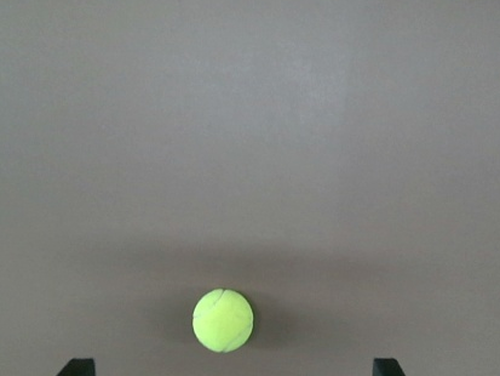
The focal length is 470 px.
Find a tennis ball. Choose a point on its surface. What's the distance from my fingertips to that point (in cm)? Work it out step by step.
Where the fingertips would meet: pixel (235, 366), depth: about 16.4 cm
Tennis ball: pixel (222, 322), depth: about 49.2 cm
Ahead = object depth - fingertip depth = 49.2 - 16.4 = 32.8 cm
Right of the fingertips: about -3.5 cm
Down from the fingertips: about 7.8 cm
Distance = sqrt(ahead^2 + right^2 + down^2) = sqrt(32.8^2 + (-3.5)^2 + 7.8^2) = 33.9 cm
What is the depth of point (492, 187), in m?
0.528
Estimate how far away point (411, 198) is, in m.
0.530
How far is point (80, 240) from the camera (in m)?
0.538
